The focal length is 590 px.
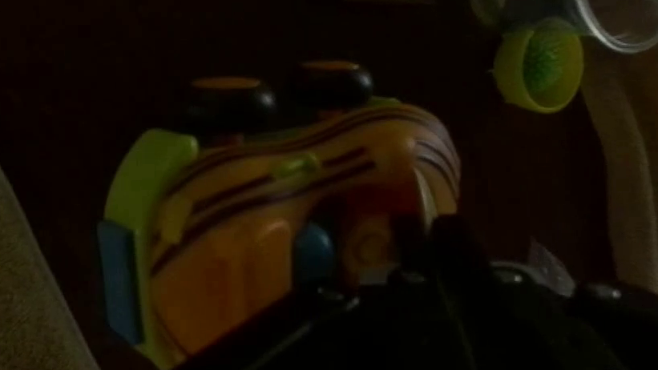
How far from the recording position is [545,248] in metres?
0.442

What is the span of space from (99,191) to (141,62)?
2.57 inches

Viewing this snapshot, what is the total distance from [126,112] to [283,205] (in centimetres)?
16.4

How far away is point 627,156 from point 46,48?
413 millimetres

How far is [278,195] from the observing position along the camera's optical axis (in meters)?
0.149

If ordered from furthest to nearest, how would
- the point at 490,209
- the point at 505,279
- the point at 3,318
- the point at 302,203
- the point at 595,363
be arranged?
the point at 490,209, the point at 3,318, the point at 302,203, the point at 505,279, the point at 595,363

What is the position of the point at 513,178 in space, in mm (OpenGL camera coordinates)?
(132, 5, -422)

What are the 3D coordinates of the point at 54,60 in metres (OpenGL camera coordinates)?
(-0.124, 0.056, -0.263)

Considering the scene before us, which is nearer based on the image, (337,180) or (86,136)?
(337,180)

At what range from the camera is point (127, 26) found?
27.6cm

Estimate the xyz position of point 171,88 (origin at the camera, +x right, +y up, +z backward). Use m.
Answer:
(-0.078, 0.048, -0.292)

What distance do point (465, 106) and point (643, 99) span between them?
0.176m

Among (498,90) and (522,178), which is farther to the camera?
(522,178)

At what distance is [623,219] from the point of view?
481 mm

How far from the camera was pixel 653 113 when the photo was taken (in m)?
0.472

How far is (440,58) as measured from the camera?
0.372m

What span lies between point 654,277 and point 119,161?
17.16 inches

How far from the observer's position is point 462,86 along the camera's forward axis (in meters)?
0.385

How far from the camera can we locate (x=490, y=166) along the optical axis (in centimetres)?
40.9

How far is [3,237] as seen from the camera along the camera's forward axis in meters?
0.257

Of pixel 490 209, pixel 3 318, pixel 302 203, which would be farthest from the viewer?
pixel 490 209

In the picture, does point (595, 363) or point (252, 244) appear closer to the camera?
point (595, 363)

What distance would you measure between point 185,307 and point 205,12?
0.189 metres
